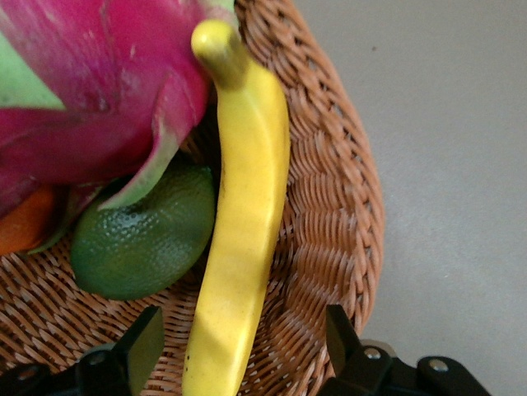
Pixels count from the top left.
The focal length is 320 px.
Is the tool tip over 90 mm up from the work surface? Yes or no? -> No.
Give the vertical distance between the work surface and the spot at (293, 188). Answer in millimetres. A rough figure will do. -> 27
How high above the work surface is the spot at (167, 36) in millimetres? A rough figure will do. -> 93
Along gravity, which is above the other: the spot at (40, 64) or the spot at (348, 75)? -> spot at (40, 64)
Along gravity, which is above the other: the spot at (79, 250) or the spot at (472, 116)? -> spot at (79, 250)
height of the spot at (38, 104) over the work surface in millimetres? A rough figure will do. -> 111
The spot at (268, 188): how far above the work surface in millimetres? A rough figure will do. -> 62
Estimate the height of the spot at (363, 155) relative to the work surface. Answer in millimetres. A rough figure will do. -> 66
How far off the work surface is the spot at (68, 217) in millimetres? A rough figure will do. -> 64
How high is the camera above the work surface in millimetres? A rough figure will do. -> 217
